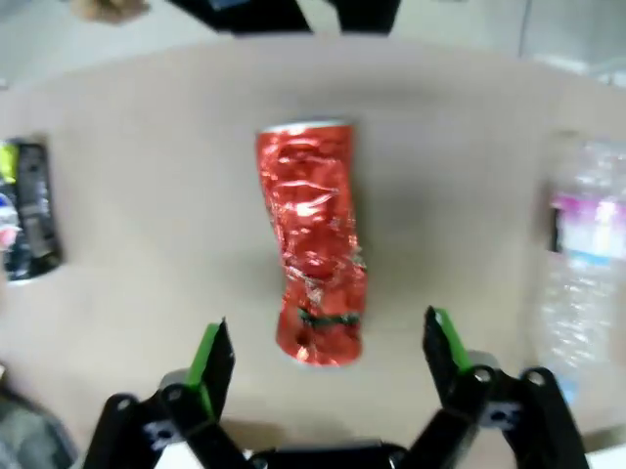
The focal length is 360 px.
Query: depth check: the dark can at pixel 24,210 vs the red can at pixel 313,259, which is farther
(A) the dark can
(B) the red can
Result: A
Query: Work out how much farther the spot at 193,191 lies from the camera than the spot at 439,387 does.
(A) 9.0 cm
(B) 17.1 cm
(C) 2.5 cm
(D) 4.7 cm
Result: A
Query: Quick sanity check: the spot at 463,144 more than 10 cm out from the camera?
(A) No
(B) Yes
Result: B
